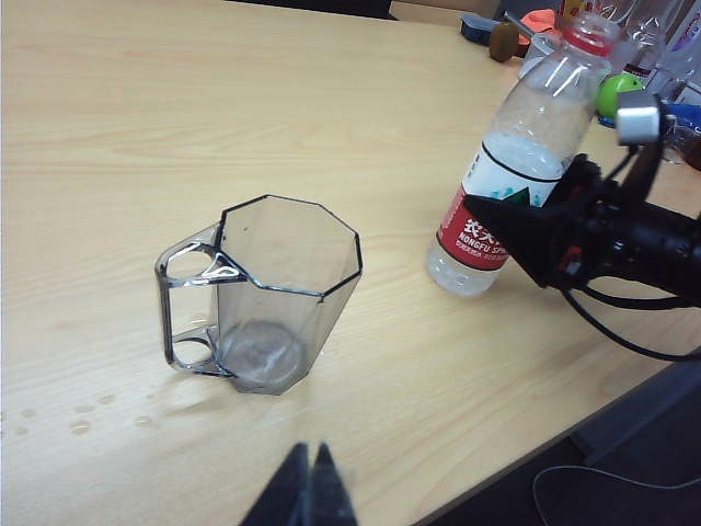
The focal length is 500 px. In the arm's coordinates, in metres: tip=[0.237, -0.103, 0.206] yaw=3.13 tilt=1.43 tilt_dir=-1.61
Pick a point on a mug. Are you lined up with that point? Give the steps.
Mug: pixel (279, 296)
Spot straight below the gripper: below the picture
Error right in the picture ≈ -0.015 m
Error up in the picture ≈ 0.134 m
Picture right, in the arm's axes = (cos(yaw), sin(yaw)) = (cos(3.13), sin(3.13)) = (-1.000, 0.012)
Picture up, in the arm's axes = (-sin(yaw), cos(yaw)) = (-0.012, -1.000)
Move = error right × picture right + error up × picture up = -0.015 × (-1.000, 0.012) + 0.134 × (-0.012, -1.000) = (0.013, -0.134) m
New position = tip + move = (0.237, -0.103) + (0.013, -0.134) = (0.250, -0.237) m
Length of the move = √(0.013² + (-0.134)²) = 0.135 m
Lined up (within 0.02 m)? 0.135 ≥ 0.02, so no
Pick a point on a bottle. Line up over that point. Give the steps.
Bottle: pixel (526, 121)
Spot straight below the gripper: below the picture
Error right in the picture ≈ 0.128 m
Error up in the picture ≈ 0.285 m
Picture right, in the arm's axes = (cos(yaw), sin(yaw)) = (cos(3.13), sin(3.13)) = (-1.000, 0.012)
Picture up, in the arm's axes = (-sin(yaw), cos(yaw)) = (-0.012, -1.000)
Move = error right × picture right + error up × picture up = 0.128 × (-1.000, 0.012) + 0.285 × (-0.012, -1.000) = (-0.131, -0.283) m
New position = tip + move = (0.237, -0.103) + (-0.131, -0.283) = (0.106, -0.386) m
Length of the move = √((-0.131)² + (-0.283)²) = 0.312 m
Lined up before the move (within 0.02 m)? 0.312 ≥ 0.02, so no
